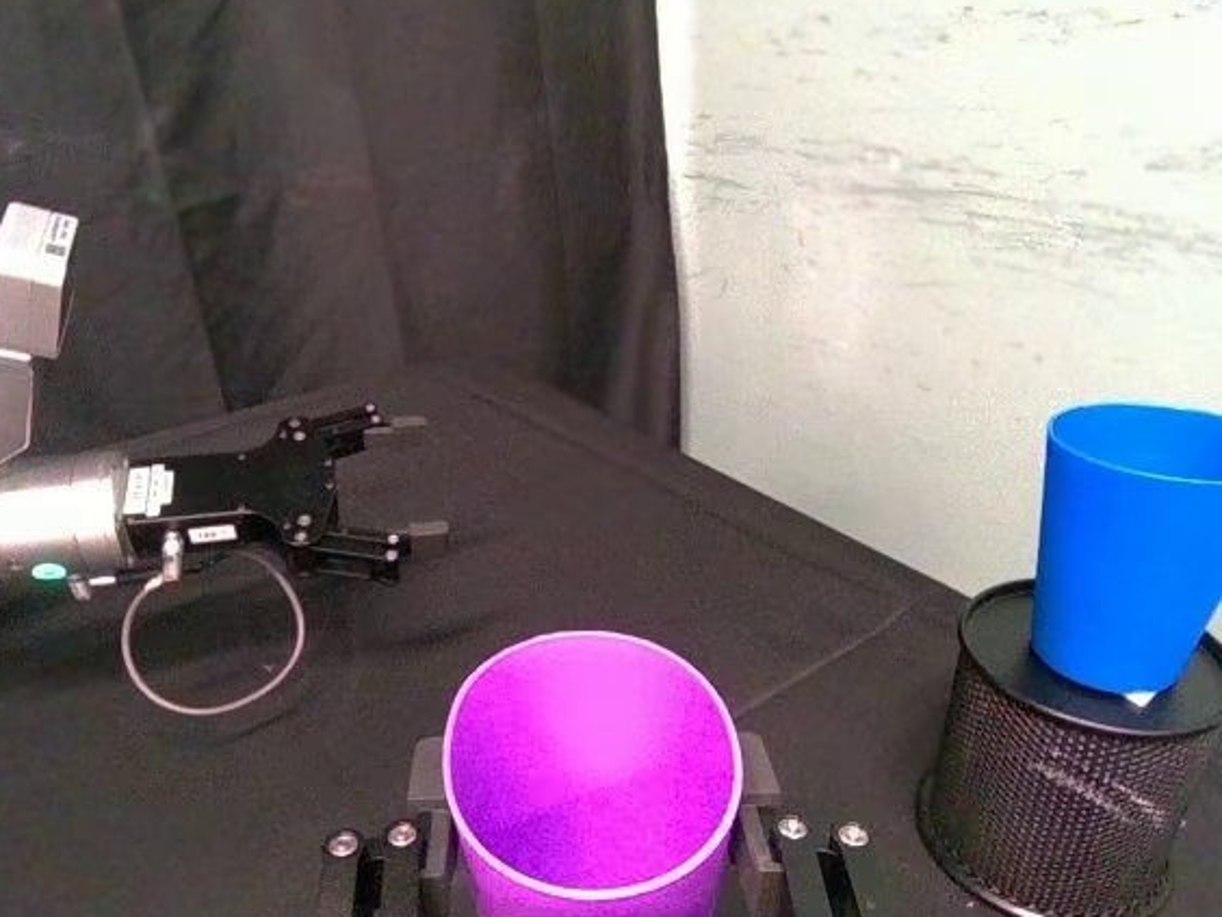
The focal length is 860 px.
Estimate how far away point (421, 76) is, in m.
0.807
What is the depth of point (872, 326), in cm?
81.8
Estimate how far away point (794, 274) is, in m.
0.885
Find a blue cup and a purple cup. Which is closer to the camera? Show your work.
Blue cup: pixel (1127, 584), depth ≈ 25.6 cm
Purple cup: pixel (594, 746), depth ≈ 17.1 cm
Comparison: 17.1 < 25.6
Closer: purple cup
